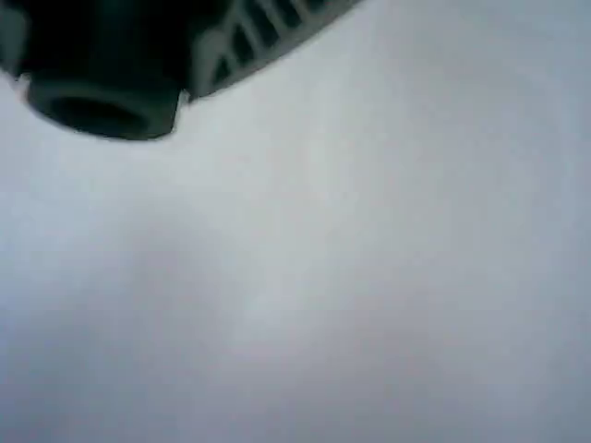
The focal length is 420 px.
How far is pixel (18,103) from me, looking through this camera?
0.169 metres.

